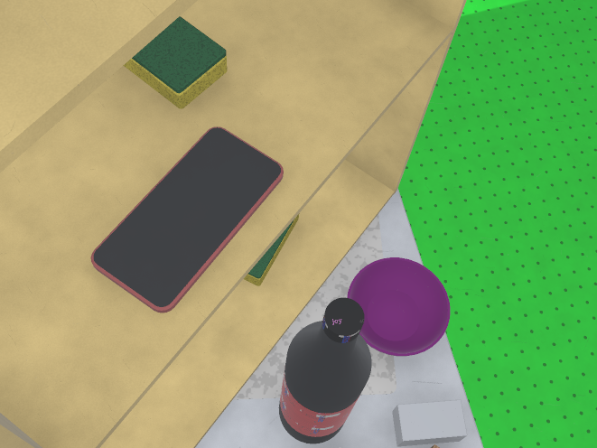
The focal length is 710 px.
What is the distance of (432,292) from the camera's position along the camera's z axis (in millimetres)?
846

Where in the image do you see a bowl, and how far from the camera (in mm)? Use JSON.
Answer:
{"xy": [400, 306], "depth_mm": 853}

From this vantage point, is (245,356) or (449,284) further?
(449,284)

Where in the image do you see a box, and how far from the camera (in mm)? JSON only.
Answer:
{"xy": [429, 423], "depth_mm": 761}

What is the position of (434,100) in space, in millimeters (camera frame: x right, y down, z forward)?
(346, -313, 1798)

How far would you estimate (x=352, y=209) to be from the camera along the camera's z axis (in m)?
0.906

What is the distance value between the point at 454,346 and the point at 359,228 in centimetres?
70.7

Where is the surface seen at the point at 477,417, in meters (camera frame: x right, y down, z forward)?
(0.363, 0.393, 1.435)

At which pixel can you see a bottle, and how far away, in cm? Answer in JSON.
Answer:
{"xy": [324, 373], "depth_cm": 58.9}

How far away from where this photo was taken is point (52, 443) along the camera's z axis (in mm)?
467

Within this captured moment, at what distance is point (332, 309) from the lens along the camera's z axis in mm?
530

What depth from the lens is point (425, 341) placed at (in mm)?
818

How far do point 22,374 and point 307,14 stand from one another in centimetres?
38.8

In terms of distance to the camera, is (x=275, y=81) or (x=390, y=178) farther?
(x=390, y=178)

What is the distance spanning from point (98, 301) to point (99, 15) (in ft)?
1.009

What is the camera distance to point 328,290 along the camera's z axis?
862 millimetres

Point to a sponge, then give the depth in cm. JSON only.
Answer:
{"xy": [180, 62], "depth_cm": 58.1}

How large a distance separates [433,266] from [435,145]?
0.324 metres

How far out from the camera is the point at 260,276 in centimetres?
82.6

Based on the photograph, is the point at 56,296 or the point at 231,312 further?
the point at 231,312

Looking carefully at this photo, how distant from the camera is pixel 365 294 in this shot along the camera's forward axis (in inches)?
33.51
